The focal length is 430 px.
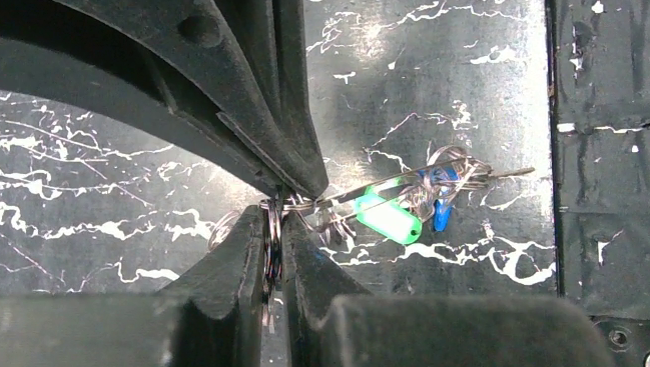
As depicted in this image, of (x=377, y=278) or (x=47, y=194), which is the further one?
(x=47, y=194)

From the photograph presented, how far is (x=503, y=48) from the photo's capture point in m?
0.29

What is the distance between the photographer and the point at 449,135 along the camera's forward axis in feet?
0.99

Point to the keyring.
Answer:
[271,247]

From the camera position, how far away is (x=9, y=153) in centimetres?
42.0

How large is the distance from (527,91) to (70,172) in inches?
15.42

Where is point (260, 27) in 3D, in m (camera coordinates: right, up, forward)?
(-0.018, 0.044, 0.119)

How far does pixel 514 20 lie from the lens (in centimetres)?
29.3

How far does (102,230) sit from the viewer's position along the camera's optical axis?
37.7 centimetres

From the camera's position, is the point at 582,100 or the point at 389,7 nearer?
the point at 582,100

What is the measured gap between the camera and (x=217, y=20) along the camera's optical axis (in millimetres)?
85

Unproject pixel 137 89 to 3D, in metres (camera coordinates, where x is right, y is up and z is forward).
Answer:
(-0.043, 0.022, 0.095)

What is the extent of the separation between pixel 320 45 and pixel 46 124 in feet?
0.96

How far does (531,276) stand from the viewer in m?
0.28

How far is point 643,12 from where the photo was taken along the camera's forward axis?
276mm

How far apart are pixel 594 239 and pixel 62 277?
42.7 centimetres

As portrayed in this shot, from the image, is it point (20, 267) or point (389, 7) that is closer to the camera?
point (389, 7)

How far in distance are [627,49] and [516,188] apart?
0.346 feet
